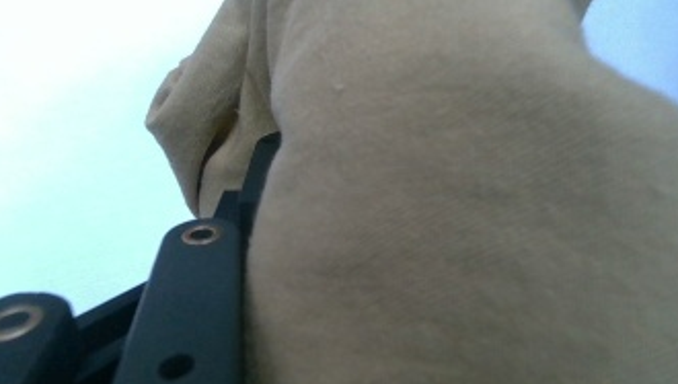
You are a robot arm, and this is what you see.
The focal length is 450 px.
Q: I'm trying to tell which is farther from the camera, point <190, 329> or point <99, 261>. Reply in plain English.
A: Point <99, 261>, by depth.
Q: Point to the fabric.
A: <473, 231>
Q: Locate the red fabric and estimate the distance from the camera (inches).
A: I don't see any red fabric in this image.
